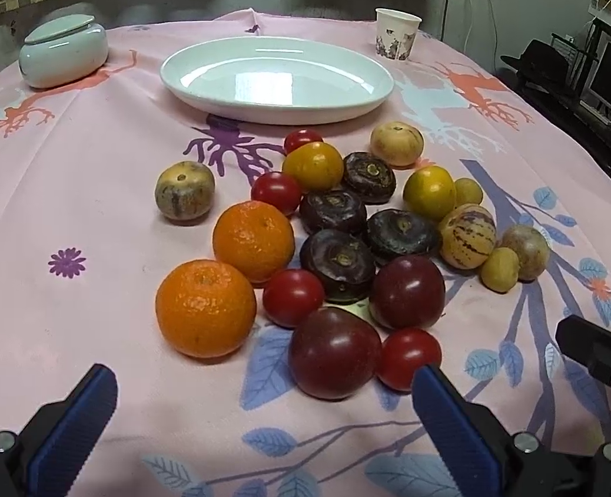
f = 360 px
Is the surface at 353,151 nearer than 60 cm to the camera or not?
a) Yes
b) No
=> a)
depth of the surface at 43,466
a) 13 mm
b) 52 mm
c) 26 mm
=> b)
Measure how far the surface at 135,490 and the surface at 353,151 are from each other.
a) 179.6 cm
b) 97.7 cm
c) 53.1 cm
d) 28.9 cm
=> d)
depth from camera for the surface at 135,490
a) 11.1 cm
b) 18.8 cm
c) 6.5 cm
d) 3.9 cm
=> a)
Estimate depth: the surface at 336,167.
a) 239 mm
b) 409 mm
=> a)
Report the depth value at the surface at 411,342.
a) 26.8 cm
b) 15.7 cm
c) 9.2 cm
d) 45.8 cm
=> b)
